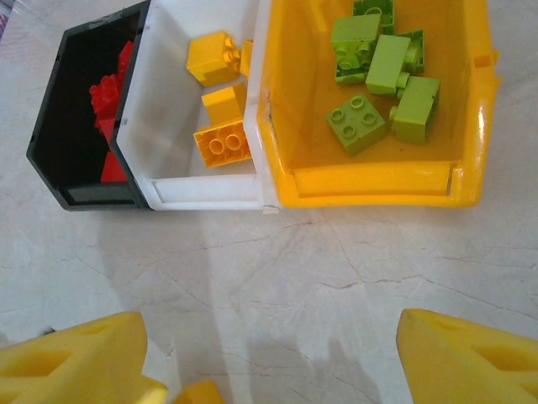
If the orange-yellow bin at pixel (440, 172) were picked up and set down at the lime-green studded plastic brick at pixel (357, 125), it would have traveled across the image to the left.
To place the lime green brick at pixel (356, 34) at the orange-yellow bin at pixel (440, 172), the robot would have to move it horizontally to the right in the image.
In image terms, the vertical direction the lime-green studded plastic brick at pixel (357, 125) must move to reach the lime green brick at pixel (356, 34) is up.
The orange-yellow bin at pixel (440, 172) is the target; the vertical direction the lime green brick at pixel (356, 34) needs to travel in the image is down.
